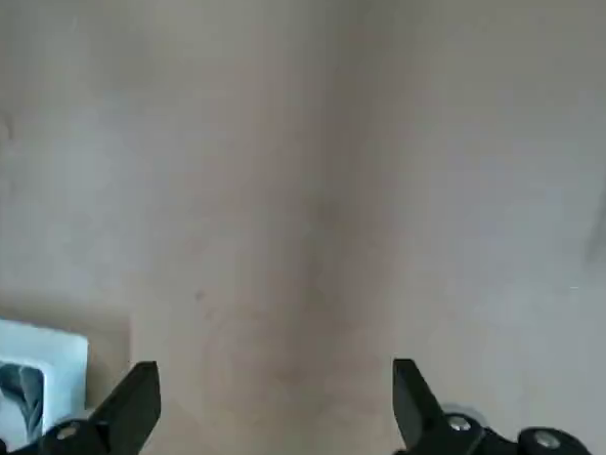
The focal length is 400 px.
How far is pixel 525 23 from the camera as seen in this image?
0.456 m

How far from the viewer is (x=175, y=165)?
53.6 centimetres

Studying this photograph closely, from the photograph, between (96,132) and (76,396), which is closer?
(96,132)

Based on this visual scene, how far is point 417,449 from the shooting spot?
0.086 m

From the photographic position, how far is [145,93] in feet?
1.701

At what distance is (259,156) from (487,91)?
0.294 m

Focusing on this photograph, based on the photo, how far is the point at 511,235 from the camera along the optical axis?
20.16 inches

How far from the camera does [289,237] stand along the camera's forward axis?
21.38 inches

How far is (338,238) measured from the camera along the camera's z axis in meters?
0.536

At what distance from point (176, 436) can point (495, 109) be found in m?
0.668

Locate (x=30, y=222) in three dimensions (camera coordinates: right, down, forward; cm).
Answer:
(-40.3, -0.7, 57.8)

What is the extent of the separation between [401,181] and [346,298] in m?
0.177

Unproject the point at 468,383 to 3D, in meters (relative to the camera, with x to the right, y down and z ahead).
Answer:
(0.236, 0.223, 0.565)

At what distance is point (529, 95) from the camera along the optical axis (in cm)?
47.3

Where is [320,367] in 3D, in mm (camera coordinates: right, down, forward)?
(26, 205, 582)

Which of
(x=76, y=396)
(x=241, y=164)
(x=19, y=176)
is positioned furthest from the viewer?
(x=76, y=396)

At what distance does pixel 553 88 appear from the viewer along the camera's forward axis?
46.8 cm

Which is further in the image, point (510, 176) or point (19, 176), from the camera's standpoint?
point (19, 176)

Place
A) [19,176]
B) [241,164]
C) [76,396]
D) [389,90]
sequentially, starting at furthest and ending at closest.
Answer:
[76,396] > [19,176] > [241,164] > [389,90]

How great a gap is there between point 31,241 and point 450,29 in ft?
2.118

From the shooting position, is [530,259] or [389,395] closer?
[530,259]

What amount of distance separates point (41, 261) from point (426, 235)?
562 mm

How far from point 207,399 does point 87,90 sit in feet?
1.574
